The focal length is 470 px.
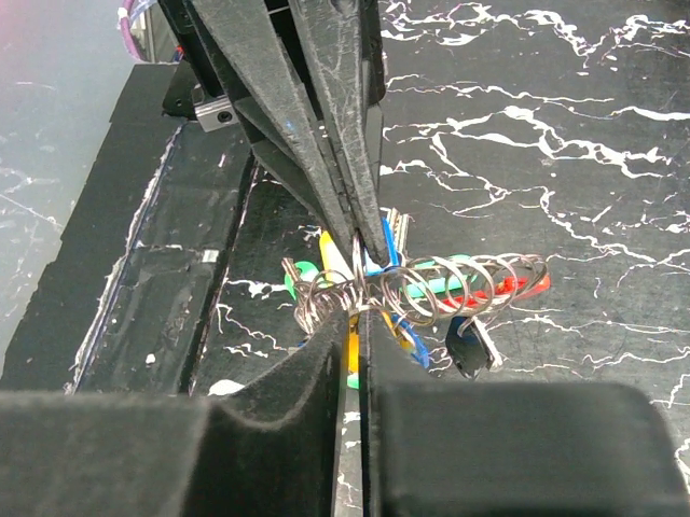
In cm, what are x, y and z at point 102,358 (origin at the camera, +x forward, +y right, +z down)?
(29.9, -15.0, 6.2)

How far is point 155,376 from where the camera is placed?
0.949 feet

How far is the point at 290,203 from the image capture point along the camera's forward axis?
12.87 inches

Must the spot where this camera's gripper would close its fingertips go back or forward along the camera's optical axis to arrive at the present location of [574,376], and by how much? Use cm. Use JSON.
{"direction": "forward", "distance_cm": 10.2}

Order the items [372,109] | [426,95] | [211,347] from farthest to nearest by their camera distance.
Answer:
[426,95] > [211,347] > [372,109]

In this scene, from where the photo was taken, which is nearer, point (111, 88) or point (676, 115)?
point (676, 115)

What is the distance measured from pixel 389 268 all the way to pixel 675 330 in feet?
0.66

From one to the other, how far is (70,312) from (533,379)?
11.40 inches

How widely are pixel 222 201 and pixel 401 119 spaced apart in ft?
0.47

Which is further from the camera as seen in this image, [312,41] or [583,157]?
[583,157]

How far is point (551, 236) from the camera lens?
0.29 metres

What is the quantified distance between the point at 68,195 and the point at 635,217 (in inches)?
15.58

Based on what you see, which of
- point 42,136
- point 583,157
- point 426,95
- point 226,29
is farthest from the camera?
point 42,136

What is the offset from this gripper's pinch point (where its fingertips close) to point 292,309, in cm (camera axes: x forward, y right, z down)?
(14.2, -3.4, 1.3)

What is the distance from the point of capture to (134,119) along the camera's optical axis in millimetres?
382

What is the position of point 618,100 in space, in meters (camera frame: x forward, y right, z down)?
(0.326, 0.199, -0.115)

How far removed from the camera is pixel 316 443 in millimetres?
73

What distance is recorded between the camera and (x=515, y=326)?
0.27 m

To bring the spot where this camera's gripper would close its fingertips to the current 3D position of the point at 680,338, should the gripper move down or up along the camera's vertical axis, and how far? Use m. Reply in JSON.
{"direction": "down", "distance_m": 0.026}

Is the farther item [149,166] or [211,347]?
[149,166]

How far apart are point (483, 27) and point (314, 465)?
39.5cm

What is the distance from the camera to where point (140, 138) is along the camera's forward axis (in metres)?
0.37

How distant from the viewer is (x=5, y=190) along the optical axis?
1.206ft

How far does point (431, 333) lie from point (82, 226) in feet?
0.84

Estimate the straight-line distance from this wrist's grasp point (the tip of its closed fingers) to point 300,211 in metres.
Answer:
0.18

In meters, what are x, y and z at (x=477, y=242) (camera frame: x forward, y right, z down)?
(0.294, 0.085, -0.010)

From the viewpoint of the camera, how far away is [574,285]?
27.3 cm
